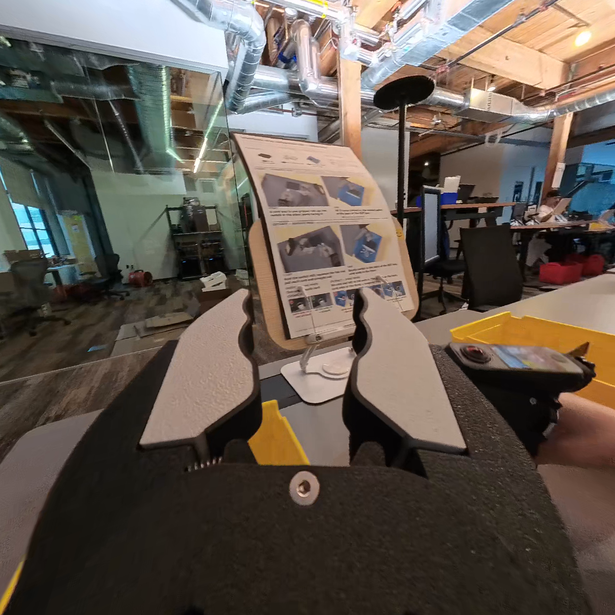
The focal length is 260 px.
### Please compare point (30,530) and point (63,36) and say which is nearer to the camera.
Point (30,530).

### Distance from camera to point (165,297): does it exceed 2m? Reply YES or NO.
YES.

### Any idea how far point (268,114) is from point (165,297)?
~3.55m.

